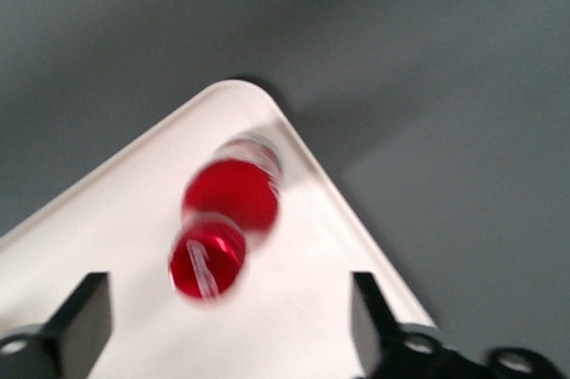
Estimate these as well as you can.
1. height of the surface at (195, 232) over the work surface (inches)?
6.8 inches.
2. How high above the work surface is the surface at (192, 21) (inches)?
0.0 inches.
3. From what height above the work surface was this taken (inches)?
13.3 inches.
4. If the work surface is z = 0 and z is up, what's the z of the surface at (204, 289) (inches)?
7.0 inches.
